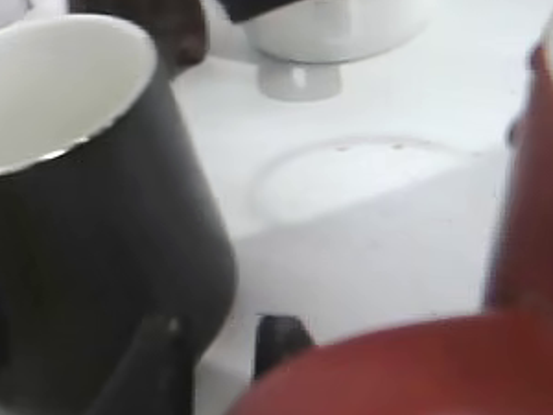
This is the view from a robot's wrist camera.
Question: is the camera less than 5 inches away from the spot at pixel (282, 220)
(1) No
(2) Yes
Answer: (1) No

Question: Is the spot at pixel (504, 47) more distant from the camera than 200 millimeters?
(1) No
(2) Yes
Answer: (2) Yes

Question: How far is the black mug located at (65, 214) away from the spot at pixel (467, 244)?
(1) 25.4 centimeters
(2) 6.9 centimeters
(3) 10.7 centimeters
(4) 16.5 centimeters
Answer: (3) 10.7 centimeters

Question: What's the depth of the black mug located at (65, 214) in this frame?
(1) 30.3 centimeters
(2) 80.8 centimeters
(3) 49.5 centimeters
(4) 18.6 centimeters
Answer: (4) 18.6 centimeters

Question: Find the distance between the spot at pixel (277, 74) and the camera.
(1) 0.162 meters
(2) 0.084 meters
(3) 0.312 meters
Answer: (3) 0.312 meters

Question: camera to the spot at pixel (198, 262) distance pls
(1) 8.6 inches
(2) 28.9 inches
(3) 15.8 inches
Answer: (1) 8.6 inches

